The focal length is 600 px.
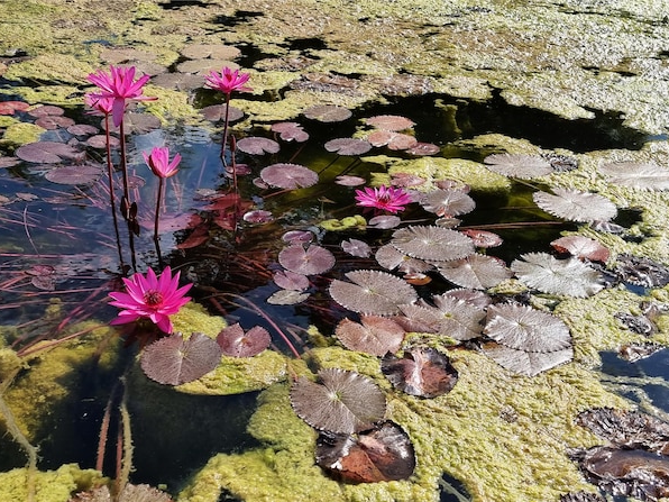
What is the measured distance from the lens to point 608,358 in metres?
1.37

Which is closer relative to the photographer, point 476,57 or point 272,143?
point 272,143

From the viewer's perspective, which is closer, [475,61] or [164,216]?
[164,216]

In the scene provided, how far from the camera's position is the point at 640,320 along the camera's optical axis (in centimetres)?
148

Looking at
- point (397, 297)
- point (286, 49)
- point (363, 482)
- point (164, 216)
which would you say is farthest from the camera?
point (286, 49)

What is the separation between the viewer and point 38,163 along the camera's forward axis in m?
1.99

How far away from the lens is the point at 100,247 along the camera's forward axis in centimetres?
161

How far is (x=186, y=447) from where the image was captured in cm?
110

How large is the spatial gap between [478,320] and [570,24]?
321 cm

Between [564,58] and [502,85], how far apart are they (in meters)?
0.62

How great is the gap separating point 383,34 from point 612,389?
9.35ft

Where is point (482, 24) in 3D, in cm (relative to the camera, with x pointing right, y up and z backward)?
(95, 146, -387)

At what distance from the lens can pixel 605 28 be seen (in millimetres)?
3846

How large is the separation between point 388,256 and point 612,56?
8.30 ft

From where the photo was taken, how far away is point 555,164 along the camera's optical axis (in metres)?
2.24

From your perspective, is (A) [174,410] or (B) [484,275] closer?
(A) [174,410]

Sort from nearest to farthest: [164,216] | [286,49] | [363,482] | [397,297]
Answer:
[363,482]
[397,297]
[164,216]
[286,49]

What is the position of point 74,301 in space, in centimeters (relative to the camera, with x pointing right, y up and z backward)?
(-61, -12, -141)

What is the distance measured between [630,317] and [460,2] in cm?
343

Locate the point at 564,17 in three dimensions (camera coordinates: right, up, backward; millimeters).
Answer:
(1550, 1576, -4056)

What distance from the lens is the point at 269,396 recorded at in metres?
1.22

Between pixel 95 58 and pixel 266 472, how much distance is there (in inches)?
99.2

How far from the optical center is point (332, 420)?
1.14 m
